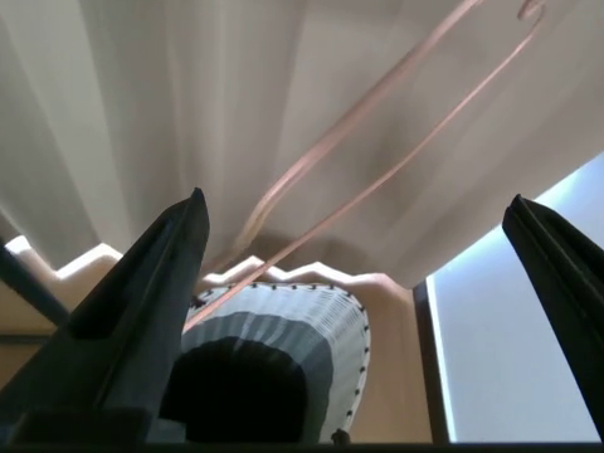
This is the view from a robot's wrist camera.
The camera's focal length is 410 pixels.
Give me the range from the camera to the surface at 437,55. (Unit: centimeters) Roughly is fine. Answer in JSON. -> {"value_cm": 53}
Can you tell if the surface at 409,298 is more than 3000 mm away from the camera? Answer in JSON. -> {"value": false}
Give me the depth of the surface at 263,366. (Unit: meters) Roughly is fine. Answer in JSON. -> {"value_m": 0.91}
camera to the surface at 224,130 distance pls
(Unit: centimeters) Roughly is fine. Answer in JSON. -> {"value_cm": 62}
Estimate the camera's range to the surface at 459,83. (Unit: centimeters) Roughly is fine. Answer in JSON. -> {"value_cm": 57}
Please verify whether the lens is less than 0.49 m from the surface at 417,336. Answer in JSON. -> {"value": false}
